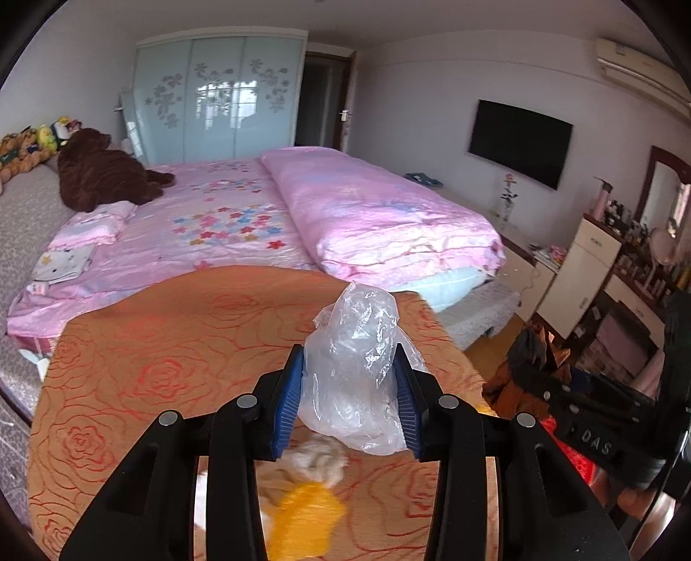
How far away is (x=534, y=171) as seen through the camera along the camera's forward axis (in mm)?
1461

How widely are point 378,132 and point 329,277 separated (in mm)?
3441

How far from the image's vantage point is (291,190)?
3.231ft

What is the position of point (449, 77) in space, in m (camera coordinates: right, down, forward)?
(1.032, -2.088, 1.887)

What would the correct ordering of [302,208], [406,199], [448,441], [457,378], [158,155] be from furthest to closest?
1. [158,155]
2. [406,199]
3. [302,208]
4. [457,378]
5. [448,441]

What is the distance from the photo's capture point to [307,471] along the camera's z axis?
0.169 metres

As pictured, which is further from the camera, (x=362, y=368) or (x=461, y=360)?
(x=461, y=360)

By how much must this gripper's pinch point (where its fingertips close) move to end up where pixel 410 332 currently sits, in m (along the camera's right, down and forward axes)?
(0.096, 0.030, 0.248)

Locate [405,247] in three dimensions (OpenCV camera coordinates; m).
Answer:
(0.179, -0.121, 0.781)

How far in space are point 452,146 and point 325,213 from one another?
6.902ft

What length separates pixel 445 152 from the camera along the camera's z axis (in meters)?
2.270

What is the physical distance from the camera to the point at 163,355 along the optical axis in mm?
265

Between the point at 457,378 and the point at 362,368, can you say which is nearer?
the point at 362,368

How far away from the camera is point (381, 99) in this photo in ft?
9.611

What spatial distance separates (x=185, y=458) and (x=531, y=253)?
1797 millimetres

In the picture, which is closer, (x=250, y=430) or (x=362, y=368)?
(x=250, y=430)

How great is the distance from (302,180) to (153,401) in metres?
0.991

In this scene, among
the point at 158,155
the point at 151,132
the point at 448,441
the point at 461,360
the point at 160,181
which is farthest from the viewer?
the point at 158,155

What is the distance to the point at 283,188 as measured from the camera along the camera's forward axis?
42.39 inches

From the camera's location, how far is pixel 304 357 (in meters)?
0.112

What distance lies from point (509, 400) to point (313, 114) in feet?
13.357

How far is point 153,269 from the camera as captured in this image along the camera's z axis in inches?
24.32

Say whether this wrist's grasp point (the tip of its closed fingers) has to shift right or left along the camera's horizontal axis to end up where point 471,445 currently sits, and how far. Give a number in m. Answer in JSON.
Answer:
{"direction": "right", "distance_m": 0.033}

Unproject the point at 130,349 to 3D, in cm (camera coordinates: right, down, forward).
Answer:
(-27.7, 8.0, 25.4)

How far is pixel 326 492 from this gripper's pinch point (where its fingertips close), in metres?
0.096

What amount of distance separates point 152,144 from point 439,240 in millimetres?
3526

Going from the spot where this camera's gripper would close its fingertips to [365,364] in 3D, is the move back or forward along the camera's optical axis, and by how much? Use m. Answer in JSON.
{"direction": "back", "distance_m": 0.026}
